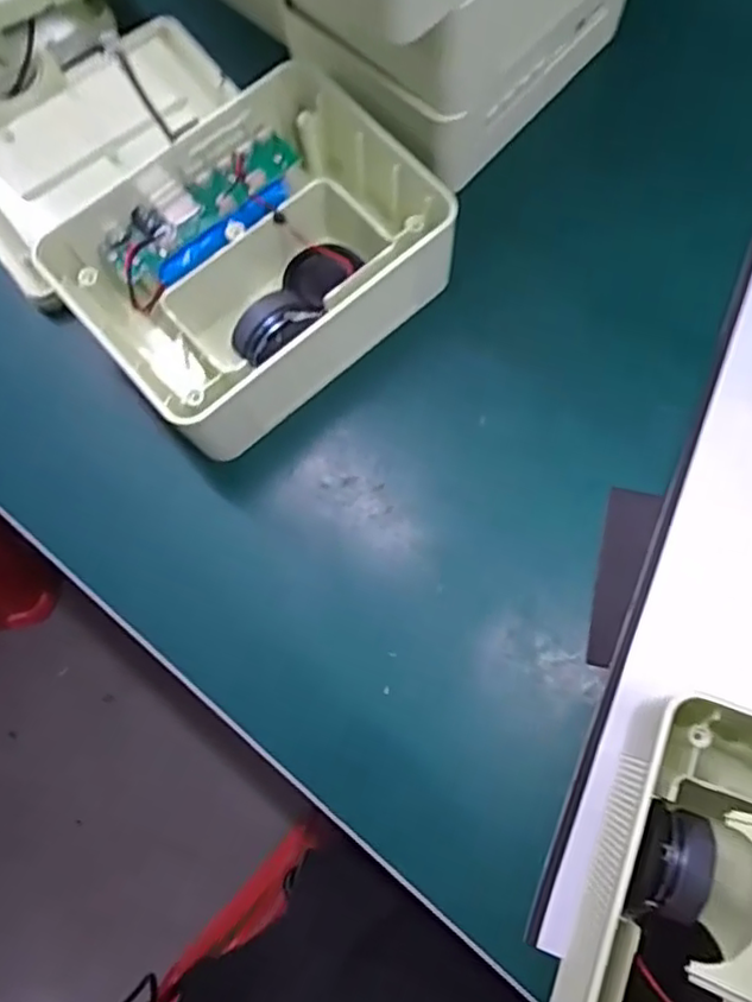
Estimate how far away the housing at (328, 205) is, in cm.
31.2
